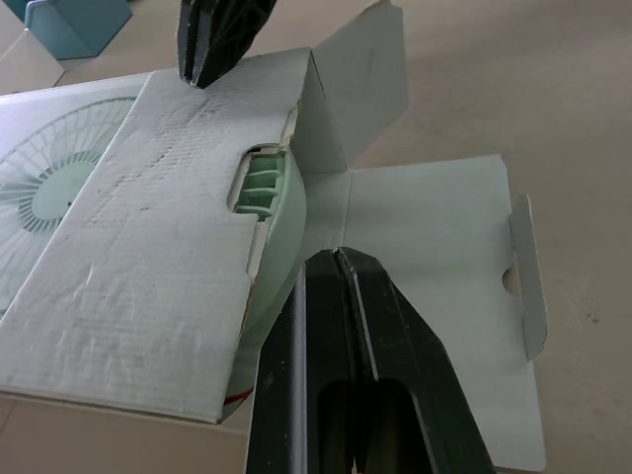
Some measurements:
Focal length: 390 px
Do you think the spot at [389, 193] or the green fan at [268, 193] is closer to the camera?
It's the green fan at [268, 193].
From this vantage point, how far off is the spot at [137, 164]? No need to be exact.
15 centimeters or so.
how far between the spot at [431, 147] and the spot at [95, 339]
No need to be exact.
Roughly 18 centimeters.
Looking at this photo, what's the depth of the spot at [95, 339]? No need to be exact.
About 10 centimeters.
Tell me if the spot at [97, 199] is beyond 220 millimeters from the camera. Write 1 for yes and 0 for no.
0
